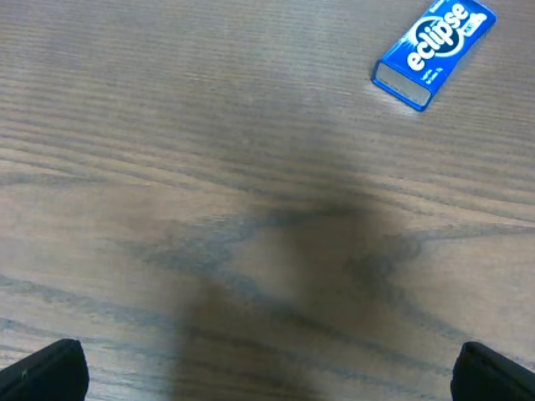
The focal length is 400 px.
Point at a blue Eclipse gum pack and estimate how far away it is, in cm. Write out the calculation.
Location: (412, 71)
Endpoints: (411, 29), (455, 65)
Size in pixels = sqrt((455 - 411)^2 + (65 - 29)^2) = 57 px
True size: about 3.4 cm
Distance = focal length * true size / size in pixels = 400 * 3.4 / 57 = 23.9 cm
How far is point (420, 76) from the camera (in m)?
0.225
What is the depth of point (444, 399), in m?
0.183
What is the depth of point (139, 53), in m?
0.258
